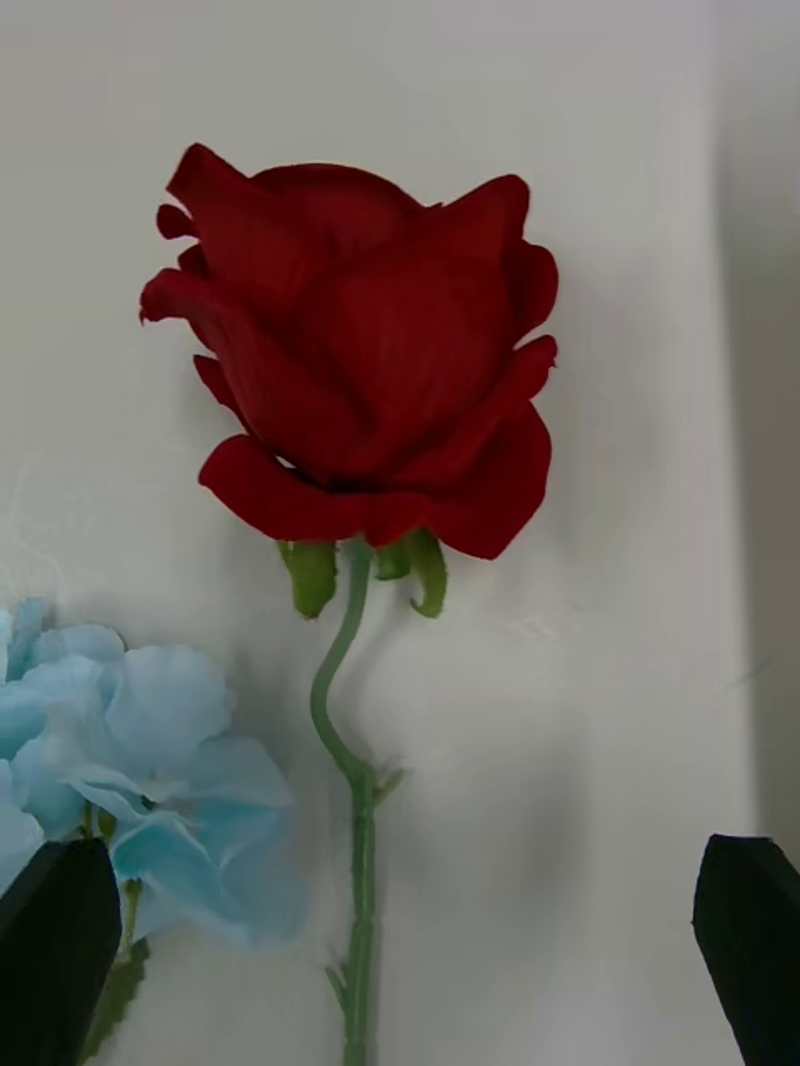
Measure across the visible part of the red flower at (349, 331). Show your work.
True span ≈ 6.4 cm
Edge pixels: (329, 541), (366, 171)
Span in the image = √((366 - 329)² + (541 - 171)²) = 372 px
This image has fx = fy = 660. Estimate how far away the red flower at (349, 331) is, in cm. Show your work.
Depth = focal length × true span / span in the image = 660 × 6.4 / 372 = 11.4 cm
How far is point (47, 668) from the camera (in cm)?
16.2
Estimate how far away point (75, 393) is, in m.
0.183
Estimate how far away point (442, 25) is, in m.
0.161
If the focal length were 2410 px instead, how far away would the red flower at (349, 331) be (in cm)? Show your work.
Depth = focal length × true span / span in the image = 2410 × 6.4 / 372 = 41.5 cm
